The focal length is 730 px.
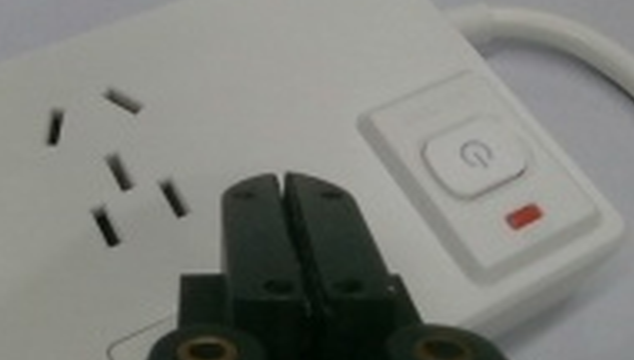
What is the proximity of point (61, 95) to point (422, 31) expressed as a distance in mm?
74

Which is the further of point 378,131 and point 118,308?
point 378,131

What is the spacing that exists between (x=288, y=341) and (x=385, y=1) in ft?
0.317

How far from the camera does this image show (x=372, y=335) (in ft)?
0.263

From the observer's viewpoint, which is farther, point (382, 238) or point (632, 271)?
point (632, 271)

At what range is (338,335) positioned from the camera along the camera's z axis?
7.9 cm

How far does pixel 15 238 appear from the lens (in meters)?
0.115

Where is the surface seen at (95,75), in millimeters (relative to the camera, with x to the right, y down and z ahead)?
(-43, -20, 135)

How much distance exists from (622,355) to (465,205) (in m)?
0.048

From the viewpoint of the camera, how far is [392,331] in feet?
0.261

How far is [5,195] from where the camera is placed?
0.391 ft

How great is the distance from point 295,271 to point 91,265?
47mm

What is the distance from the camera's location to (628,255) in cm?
16.2

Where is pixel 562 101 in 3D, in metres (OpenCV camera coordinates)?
(0.056, -0.018, 0.180)

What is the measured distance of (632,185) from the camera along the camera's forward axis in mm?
171

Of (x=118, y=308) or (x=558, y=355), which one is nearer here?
(x=118, y=308)

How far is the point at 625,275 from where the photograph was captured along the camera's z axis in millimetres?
159

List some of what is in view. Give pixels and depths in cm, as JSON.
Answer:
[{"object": "small red light", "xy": [522, 215], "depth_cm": 13.2}, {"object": "power strip", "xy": [1, 228], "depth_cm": 11.6}, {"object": "power button", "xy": [472, 155], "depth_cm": 13.7}]
